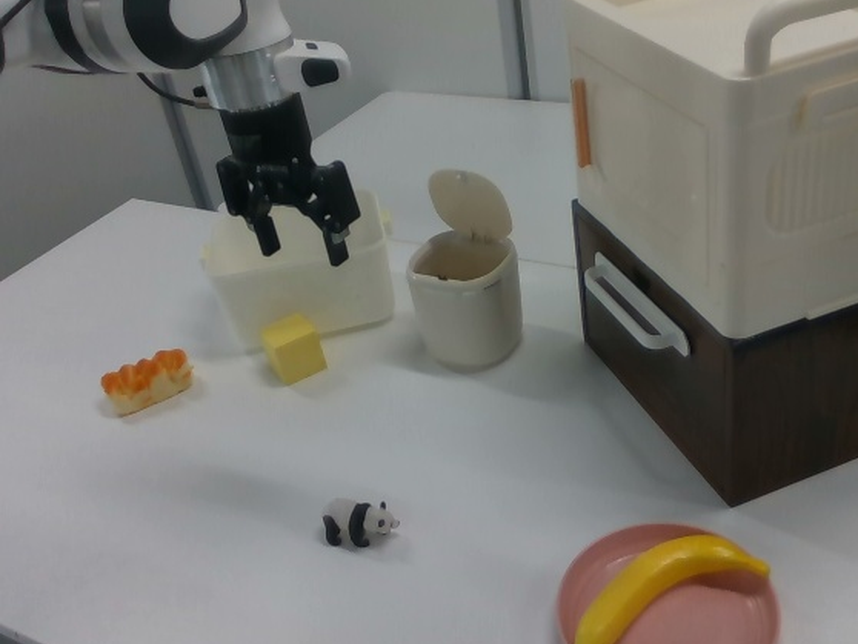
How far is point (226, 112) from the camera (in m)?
0.851
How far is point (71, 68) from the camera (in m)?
0.766
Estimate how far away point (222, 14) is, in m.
0.730
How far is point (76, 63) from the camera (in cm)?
75.4
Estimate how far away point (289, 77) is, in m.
0.814
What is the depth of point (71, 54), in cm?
74.1
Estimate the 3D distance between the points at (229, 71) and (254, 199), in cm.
14.4
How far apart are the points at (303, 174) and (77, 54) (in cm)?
21.1
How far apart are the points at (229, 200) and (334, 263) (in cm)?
12.9
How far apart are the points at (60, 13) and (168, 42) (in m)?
0.092
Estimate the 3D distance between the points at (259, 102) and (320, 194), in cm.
11.6
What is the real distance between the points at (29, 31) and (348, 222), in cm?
30.0
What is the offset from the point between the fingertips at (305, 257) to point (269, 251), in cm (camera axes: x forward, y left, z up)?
1.6, 3.9, 0.7
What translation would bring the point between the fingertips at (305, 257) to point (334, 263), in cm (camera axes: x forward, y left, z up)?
-3.3, -3.5, -0.8
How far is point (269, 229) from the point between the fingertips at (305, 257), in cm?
4.9
